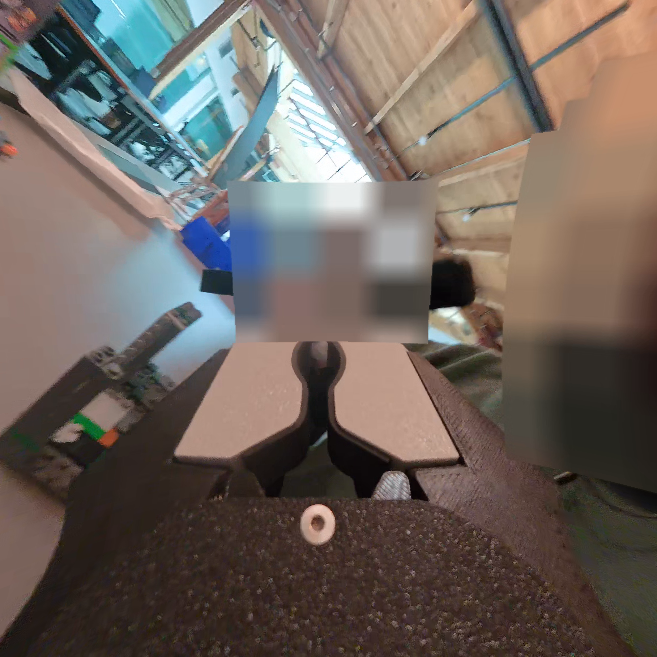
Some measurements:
From the camera's point of view, is the spot at (65, 98) or the spot at (153, 344) farther away?
a. the spot at (153, 344)
b. the spot at (65, 98)
b
From the camera's point of view, is the spot at (12, 471) or the spot at (470, 440) farther away?
a. the spot at (470, 440)
b. the spot at (12, 471)
b
From the camera's point of view, is the spot at (147, 297) or the spot at (175, 619) farther away?
a. the spot at (175, 619)
b. the spot at (147, 297)
b
Tell me the distance between the spot at (12, 471) and the spot at (153, 344).
a. 3 cm
b. 5 cm
c. 9 cm
d. 2 cm
c
What distance separates the spot at (479, 115) from the camera?
a. 317 cm
b. 198 cm
c. 124 cm
a
need distance the spot at (147, 297) to the spot at (175, 619)
a. 311 cm
b. 37 cm
c. 152 cm
d. 75 cm
b
